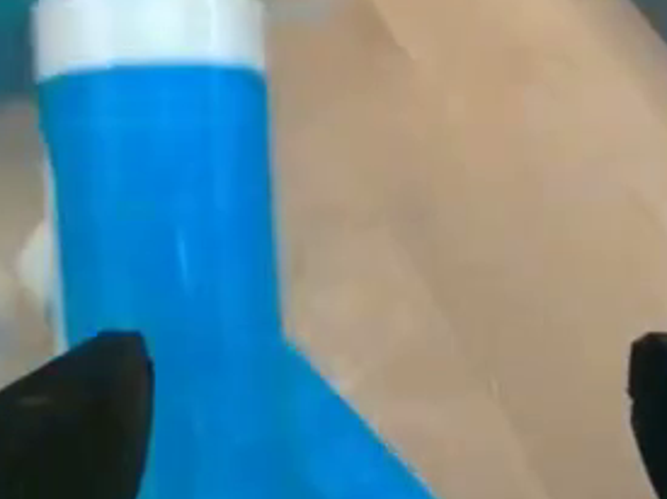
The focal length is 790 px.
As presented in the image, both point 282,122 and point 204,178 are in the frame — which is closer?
point 204,178

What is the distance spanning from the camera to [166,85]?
0.471 feet

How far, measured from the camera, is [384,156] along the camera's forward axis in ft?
0.957

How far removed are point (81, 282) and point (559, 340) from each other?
0.601 ft

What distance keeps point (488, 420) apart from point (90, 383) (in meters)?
0.196

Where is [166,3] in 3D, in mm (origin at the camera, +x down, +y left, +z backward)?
(-47, 32, -147)

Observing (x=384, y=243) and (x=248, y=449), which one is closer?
(x=248, y=449)

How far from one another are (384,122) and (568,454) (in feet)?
0.437

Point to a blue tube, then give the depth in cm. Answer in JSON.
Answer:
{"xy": [158, 236], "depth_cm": 14.0}

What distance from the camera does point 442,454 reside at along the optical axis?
25.2 cm

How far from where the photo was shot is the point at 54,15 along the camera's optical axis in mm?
149

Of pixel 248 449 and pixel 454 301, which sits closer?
pixel 248 449

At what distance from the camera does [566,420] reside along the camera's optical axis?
26.3cm

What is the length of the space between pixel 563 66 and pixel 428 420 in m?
0.160

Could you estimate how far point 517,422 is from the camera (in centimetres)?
26.0

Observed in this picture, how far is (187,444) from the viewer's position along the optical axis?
0.137m

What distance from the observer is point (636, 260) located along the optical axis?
0.958ft

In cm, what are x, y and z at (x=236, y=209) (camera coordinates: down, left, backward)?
(-0.8, 1.8, -14.7)
